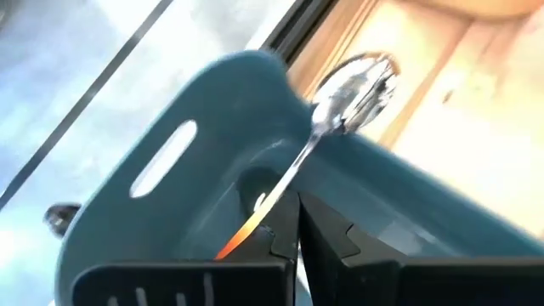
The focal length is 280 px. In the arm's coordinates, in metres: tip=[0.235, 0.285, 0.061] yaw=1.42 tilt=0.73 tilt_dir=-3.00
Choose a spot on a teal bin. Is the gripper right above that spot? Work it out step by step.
Teal bin: at (195, 195)
Spot straight below the gripper: (318, 222)
Error right in the picture: about -0.074 m
Error up in the picture: about 0.017 m
Picture right, in the arm's axes = (cos(yaw), sin(yaw)) = (cos(1.42), sin(1.42)) = (0.150, 0.989)
Picture up, in the arm's axes = (-sin(yaw), cos(yaw)) = (-0.989, 0.150)
Move = error right * picture right + error up * picture up = -0.074 * (0.150, 0.989) + 0.017 * (-0.989, 0.150) = (-0.028, -0.071) m
New position = tip + move = (0.235, 0.285) + (-0.028, -0.071) = (0.207, 0.214) m
Distance to move = sqrt((-0.028)^2 + (-0.071)^2) = 0.076 m
Lined up (within 0.02 m)? 0.076 >= 0.02, so no
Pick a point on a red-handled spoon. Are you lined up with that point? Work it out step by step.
Red-handled spoon: at (297, 161)
Spot straight below the gripper: (318, 222)
Error right in the picture: about -0.006 m
Error up in the picture: about 0.029 m
Picture right, in the arm's axes = (cos(yaw), sin(yaw)) = (cos(1.42), sin(1.42)) = (0.150, 0.989)
Picture up, in the arm's axes = (-sin(yaw), cos(yaw)) = (-0.989, 0.150)
Move = error right * picture right + error up * picture up = -0.006 * (0.150, 0.989) + 0.029 * (-0.989, 0.150) = (-0.030, -0.002) m
New position = tip + move = (0.235, 0.285) + (-0.030, -0.002) = (0.205, 0.283) m
Distance to move = sqrt((-0.030)^2 + (-0.002)^2) = 0.030 m
Lined up (within 0.02 m)? 0.030 >= 0.02, so no
